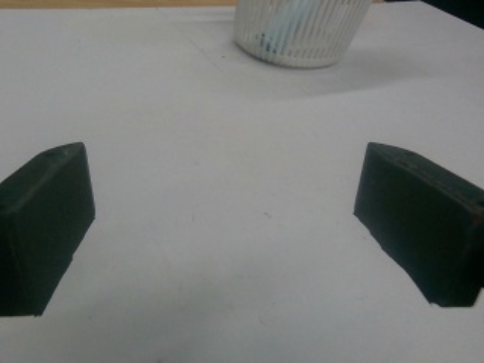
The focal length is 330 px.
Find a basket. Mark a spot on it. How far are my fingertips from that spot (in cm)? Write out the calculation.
Where the fingertips would meet: pixel (223, 167), depth ≈ 10.8 cm
Basket: pixel (300, 29), depth ≈ 29.9 cm
Forward = object depth - fingertip depth = 29.9 - 10.8 = 19.1 cm
Right of the fingertips ≈ 7.9 cm
Down from the fingertips ≈ -13.5 cm
Total distance = sqrt(forward^2 + right^2 + down^2) = sqrt(19.1^2 + 7.9^2 + (-13.5)^2) = 24.7 cm
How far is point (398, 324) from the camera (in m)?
0.152
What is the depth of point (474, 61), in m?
0.438
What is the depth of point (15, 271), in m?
0.066
